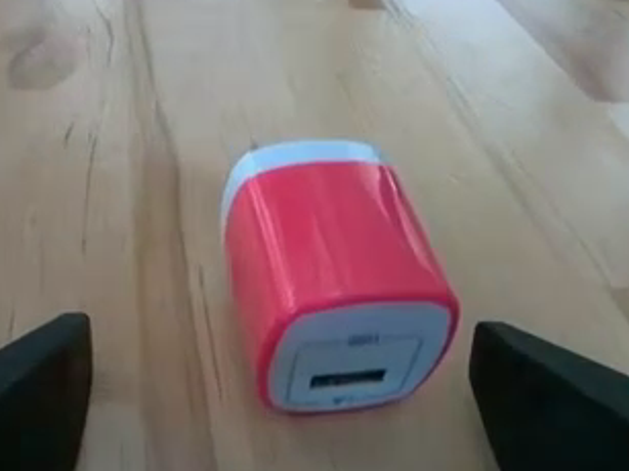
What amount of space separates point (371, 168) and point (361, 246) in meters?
0.017

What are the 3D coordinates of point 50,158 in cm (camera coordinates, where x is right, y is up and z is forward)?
(-5.7, 1.7, 13.7)

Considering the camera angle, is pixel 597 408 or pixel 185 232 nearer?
pixel 597 408

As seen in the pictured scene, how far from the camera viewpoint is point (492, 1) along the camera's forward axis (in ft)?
0.792

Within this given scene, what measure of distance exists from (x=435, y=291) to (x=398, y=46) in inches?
5.16

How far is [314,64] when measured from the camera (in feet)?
0.614

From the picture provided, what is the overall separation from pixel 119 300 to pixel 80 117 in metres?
0.057

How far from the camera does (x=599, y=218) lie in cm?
16.0

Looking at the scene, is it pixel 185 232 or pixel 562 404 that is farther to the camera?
pixel 185 232

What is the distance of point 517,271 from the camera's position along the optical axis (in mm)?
140

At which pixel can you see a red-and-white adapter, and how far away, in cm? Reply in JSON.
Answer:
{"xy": [337, 281], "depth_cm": 8.7}

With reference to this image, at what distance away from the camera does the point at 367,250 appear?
3.60 inches

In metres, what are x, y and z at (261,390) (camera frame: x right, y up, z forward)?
(-0.008, -0.023, 0.097)

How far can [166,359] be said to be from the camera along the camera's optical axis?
0.350 feet

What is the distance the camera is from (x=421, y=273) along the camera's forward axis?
0.297 ft

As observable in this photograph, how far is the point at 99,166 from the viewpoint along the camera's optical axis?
0.138 meters

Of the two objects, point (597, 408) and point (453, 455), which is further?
point (453, 455)

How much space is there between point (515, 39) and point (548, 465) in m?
0.164
